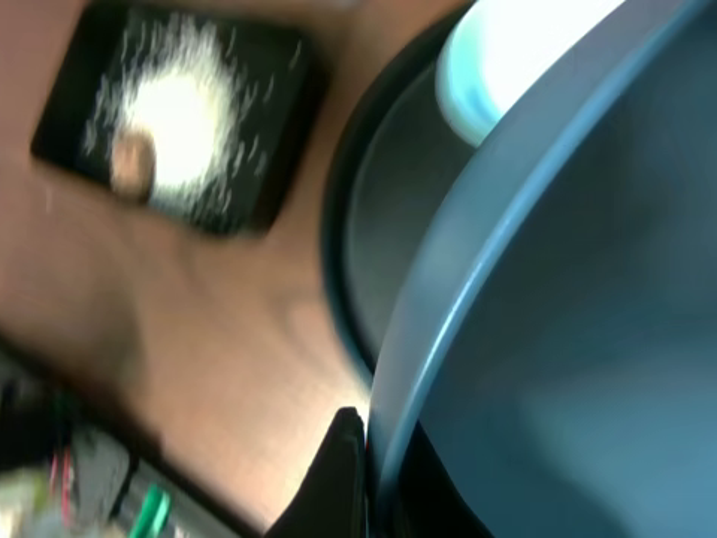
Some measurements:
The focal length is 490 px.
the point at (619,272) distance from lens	115 mm.
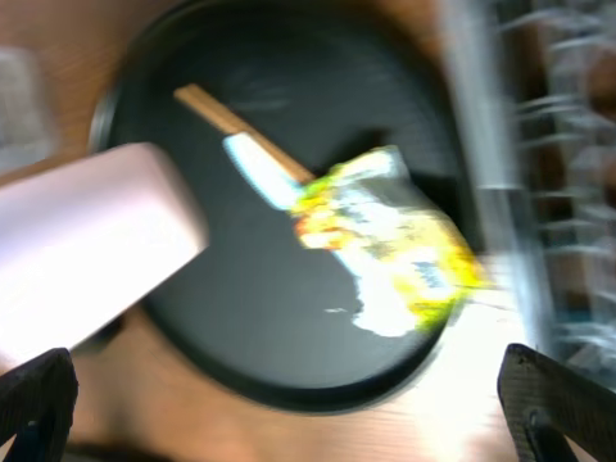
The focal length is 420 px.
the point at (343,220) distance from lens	285 mm.
